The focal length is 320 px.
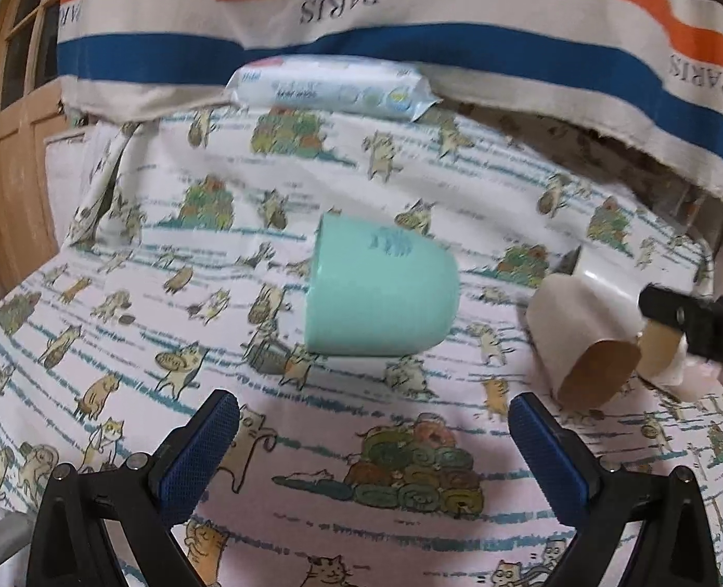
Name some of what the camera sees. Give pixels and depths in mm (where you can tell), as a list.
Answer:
- beige cup (586, 349): 174 mm
- wooden door (4, 161)
- mint green cup (381, 291): 175 mm
- striped towel (425, 5)

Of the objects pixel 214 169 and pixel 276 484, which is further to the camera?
pixel 214 169

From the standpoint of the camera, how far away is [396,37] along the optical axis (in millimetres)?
292

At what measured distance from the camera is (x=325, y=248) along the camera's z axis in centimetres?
16.9

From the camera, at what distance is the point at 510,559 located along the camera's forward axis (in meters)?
0.106

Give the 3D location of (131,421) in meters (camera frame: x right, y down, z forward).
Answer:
(-0.138, 0.075, 0.143)

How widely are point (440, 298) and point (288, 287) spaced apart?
0.466ft

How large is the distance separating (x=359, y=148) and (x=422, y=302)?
193 mm

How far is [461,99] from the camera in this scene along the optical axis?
0.335 meters

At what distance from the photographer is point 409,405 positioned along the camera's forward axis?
190 millimetres

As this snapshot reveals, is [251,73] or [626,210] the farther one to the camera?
[626,210]

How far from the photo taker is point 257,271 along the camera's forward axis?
295 millimetres

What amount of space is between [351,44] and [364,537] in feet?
1.542

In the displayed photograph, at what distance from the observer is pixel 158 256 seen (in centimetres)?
29.7

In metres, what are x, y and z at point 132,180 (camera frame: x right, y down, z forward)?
(-0.278, -0.138, 0.296)

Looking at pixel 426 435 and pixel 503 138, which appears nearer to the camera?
pixel 426 435

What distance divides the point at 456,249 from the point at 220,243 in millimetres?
275

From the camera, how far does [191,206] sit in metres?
0.334
